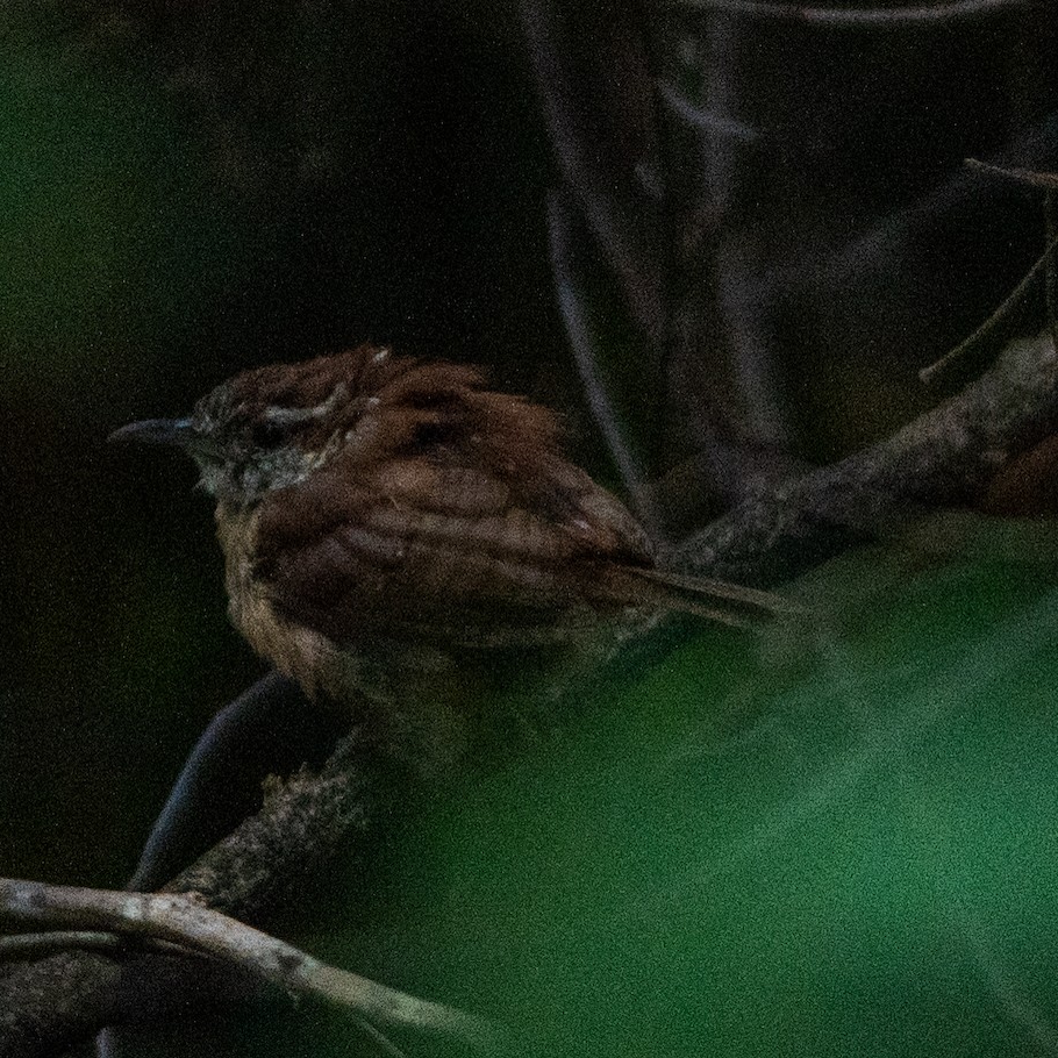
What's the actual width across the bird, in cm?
6.7

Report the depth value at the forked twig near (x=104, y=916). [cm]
38.4

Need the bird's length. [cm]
12.6

